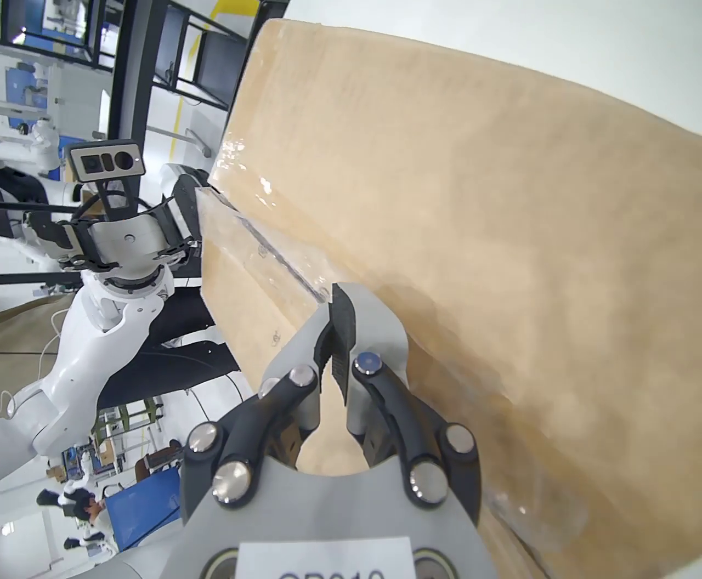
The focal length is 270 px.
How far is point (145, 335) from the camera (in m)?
0.387
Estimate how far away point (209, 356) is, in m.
0.858
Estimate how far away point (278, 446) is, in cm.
7.2
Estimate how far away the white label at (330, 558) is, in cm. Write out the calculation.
True size: about 3.3 cm
Opposite edges: (238, 558), (413, 558)
Size in the image = 413 - 238 = 175 px
Distance from the camera = focal length * true size / size in the image = 270 * 3.3 / 175 = 5.1 cm
